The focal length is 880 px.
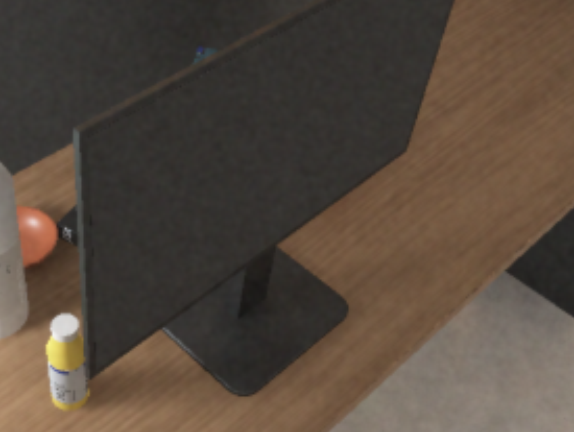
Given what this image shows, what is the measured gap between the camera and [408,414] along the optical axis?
6.894 ft

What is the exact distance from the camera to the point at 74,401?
1025 millimetres

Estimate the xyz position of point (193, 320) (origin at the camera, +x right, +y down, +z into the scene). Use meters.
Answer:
(-0.123, 0.136, 1.145)

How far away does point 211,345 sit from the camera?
1.12 meters

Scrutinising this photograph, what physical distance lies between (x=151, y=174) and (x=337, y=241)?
0.55 m

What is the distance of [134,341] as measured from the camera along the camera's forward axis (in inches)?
37.10

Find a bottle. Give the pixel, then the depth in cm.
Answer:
(67, 364), 96.8 cm

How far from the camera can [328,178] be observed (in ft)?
3.58

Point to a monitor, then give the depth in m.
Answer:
[253,170], 0.927 m

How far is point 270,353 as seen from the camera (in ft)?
3.69

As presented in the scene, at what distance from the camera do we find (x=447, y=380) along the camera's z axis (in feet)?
7.17

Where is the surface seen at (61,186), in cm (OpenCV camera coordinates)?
(-33.7, -4.4, 129.2)

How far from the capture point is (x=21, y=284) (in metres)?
1.06

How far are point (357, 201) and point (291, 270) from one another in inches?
7.48
